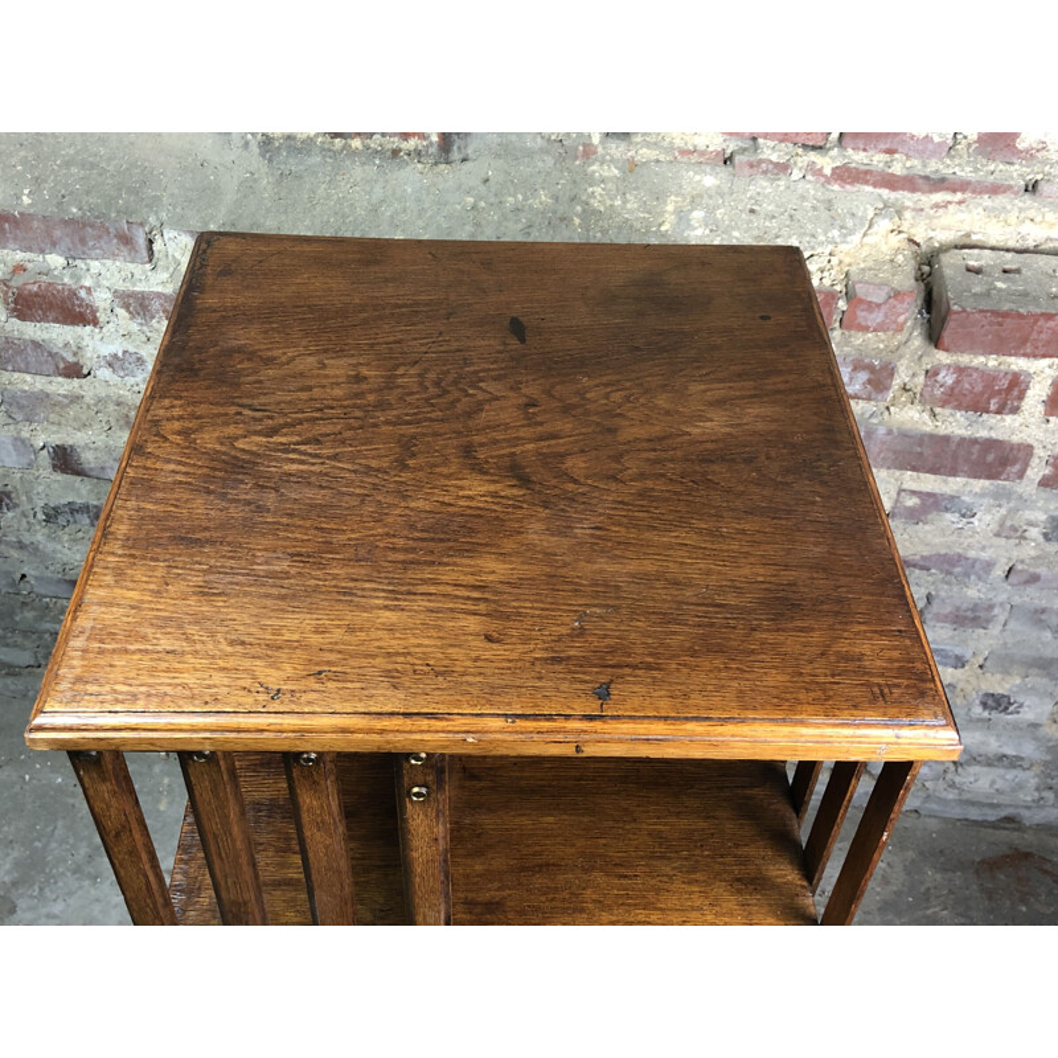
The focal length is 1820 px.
In real life, the lower shelf @ <546, 844> is about 0.5 metres long.
The real-world length of the red brick @ <907, 181> comes to approximately 0.2 metres.
The distance from the red brick @ <907, 181> to the lower shelf @ <546, 844> is 0.7 metres.
